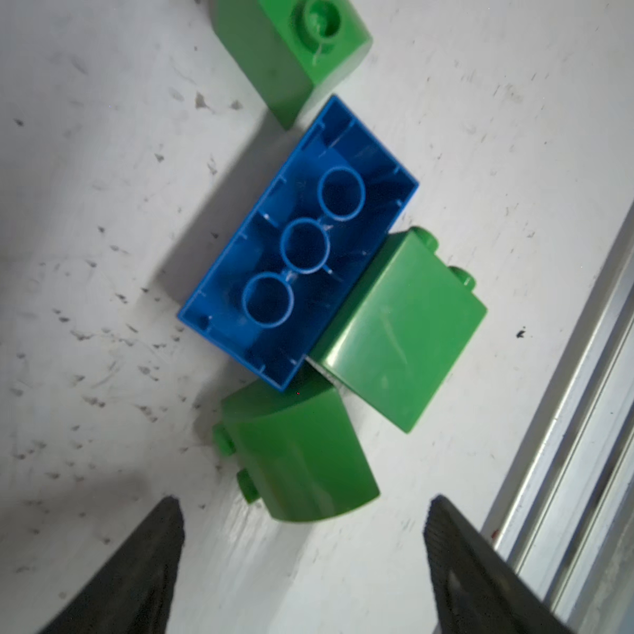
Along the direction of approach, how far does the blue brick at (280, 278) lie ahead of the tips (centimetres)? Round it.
2

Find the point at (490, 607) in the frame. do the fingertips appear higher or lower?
Higher.

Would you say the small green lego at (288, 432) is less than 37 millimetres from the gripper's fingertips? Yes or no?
Yes.

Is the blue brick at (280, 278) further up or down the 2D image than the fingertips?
Up.

